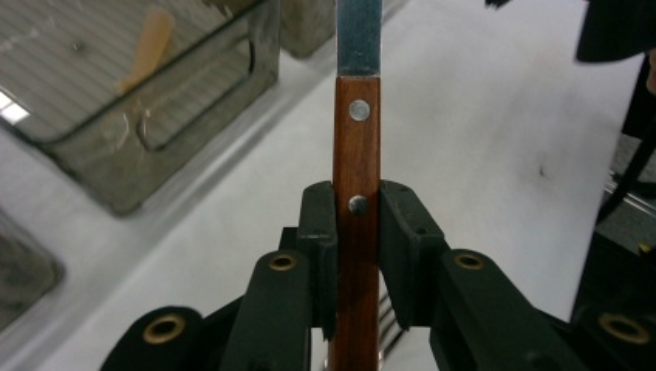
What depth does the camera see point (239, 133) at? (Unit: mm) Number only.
231
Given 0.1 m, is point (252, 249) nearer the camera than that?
No.
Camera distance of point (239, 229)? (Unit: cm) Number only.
19.9
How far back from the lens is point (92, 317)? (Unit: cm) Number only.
16.7
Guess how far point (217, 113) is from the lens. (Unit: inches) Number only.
8.2
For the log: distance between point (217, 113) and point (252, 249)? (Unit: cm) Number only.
8.7
